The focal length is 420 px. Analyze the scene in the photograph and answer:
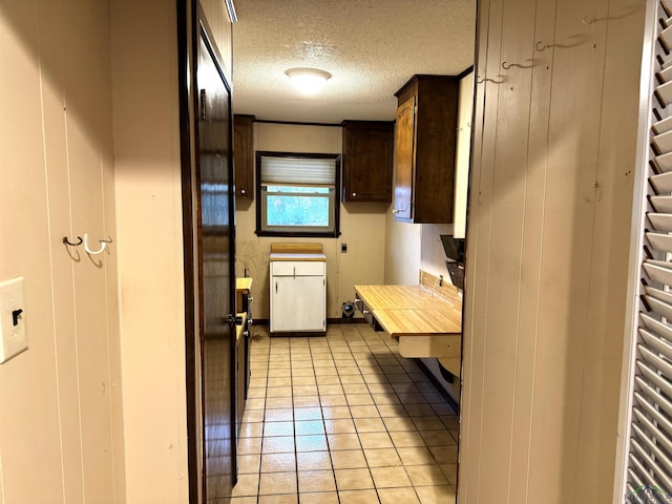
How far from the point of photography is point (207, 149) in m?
1.50

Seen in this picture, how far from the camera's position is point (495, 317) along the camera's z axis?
1271 millimetres

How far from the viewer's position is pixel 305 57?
2832 mm

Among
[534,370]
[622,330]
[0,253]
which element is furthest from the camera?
[534,370]

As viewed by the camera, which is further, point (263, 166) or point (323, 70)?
point (263, 166)

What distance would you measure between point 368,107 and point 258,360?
2750 millimetres

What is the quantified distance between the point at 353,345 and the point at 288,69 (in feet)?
9.41

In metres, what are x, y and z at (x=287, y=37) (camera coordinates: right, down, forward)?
(-0.29, -1.29, 2.50)

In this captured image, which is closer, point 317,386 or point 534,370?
point 534,370

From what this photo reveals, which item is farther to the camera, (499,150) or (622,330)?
(499,150)

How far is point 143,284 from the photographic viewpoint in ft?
3.98

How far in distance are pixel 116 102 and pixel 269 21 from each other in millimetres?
1446

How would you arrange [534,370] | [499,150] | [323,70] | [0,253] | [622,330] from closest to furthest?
[0,253] < [622,330] < [534,370] < [499,150] < [323,70]

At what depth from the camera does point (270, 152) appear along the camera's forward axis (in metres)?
4.99

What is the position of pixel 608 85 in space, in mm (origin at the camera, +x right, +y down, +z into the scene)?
(533, -326, 814)

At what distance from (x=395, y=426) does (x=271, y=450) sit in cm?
88

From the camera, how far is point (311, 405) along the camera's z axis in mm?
3174

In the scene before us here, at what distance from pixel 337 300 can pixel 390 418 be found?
2.44 meters

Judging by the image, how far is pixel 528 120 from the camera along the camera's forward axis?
109 cm

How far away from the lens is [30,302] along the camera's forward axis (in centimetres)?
75

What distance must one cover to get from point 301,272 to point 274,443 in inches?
90.3

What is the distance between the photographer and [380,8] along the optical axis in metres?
2.12

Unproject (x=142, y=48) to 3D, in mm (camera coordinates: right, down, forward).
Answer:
(-538, -565, 1155)
